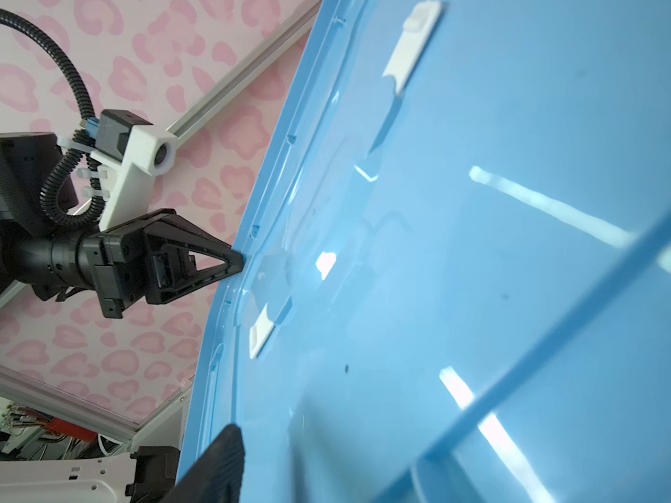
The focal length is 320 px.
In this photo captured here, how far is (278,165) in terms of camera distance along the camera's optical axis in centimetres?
25.7

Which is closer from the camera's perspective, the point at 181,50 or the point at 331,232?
the point at 331,232

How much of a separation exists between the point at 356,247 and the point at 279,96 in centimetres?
55.0

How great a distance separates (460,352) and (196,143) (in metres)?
0.610

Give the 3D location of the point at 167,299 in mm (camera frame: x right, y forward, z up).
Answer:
(-146, 275, -39)

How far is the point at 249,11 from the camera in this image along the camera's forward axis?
51.2 centimetres

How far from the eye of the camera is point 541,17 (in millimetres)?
63

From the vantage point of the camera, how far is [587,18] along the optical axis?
2.15 inches

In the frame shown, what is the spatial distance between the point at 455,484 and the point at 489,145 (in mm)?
65

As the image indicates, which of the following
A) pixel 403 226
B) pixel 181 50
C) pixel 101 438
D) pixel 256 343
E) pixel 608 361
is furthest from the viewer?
pixel 101 438

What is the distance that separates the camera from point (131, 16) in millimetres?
475

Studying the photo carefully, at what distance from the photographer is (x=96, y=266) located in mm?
239

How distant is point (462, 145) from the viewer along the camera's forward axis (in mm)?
72

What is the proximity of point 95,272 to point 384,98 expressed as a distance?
245 mm

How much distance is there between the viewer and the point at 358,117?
0.445 feet

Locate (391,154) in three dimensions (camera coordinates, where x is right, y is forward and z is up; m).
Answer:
(0.018, 0.100, 0.029)

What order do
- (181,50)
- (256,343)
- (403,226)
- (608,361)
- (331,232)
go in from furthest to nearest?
(181,50) > (256,343) > (331,232) > (403,226) > (608,361)

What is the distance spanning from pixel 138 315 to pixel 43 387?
237 millimetres

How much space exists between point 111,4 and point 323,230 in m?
0.561

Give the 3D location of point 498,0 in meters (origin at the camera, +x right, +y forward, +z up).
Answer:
(0.038, 0.076, 0.055)

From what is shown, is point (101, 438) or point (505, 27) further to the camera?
point (101, 438)

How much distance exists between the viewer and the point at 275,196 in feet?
0.840

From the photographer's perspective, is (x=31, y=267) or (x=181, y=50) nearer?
(x=31, y=267)
